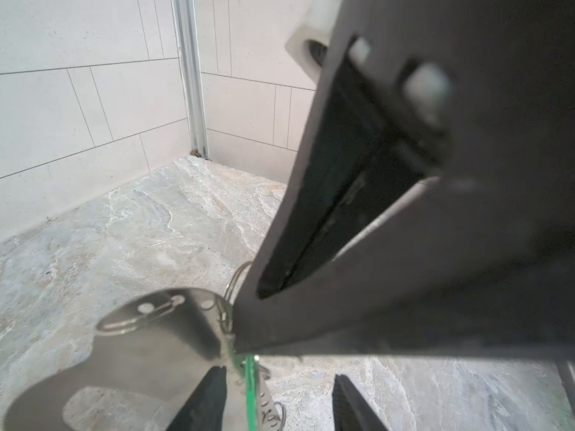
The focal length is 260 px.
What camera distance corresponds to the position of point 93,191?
1.636ft

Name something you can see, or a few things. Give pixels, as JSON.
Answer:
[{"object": "plate", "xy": [144, 353]}]

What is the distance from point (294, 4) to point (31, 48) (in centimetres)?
41.9

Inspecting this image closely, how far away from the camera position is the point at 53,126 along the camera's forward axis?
1.381ft

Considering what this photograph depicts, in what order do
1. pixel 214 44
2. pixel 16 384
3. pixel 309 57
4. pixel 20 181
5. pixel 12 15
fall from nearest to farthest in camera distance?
pixel 309 57 → pixel 16 384 → pixel 12 15 → pixel 20 181 → pixel 214 44

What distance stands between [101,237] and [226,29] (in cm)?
45.8

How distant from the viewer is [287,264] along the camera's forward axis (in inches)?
2.53

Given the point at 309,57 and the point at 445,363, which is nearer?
the point at 309,57

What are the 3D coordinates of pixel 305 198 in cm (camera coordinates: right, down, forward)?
(0.4, -0.3, 6.1)

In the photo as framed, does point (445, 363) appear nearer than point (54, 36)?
Yes

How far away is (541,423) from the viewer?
0.240 m

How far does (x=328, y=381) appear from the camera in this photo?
0.831 feet

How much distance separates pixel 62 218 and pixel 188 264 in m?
0.253

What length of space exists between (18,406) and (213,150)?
23.64 inches

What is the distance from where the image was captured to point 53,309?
0.290 m

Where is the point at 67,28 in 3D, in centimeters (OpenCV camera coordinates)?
(-34.5, -27.4, 41.0)

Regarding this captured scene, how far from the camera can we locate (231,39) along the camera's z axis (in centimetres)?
56.5

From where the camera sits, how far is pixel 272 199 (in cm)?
52.0
